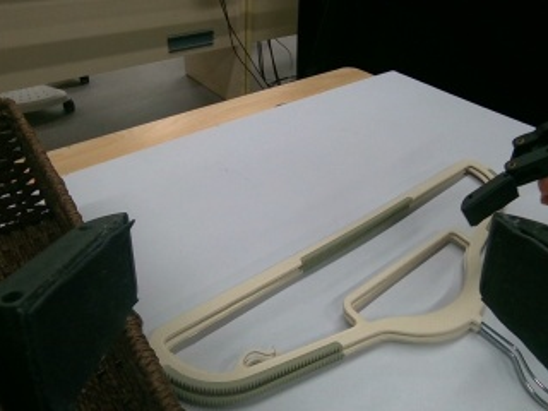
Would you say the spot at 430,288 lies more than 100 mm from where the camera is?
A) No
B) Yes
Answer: B
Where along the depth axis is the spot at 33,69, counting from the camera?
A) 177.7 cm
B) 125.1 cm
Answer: B
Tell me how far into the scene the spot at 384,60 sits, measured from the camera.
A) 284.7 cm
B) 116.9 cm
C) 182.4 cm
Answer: B
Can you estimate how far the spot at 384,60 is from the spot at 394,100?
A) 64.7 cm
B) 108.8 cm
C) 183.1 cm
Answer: A
